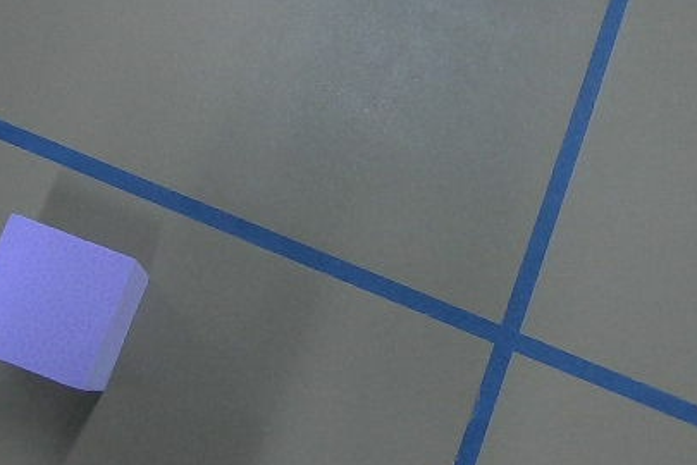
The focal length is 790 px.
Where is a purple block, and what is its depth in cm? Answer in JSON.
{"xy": [55, 302], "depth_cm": 34.6}
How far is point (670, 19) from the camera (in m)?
0.456
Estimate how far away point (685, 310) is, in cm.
41.5
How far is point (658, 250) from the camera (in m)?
0.422
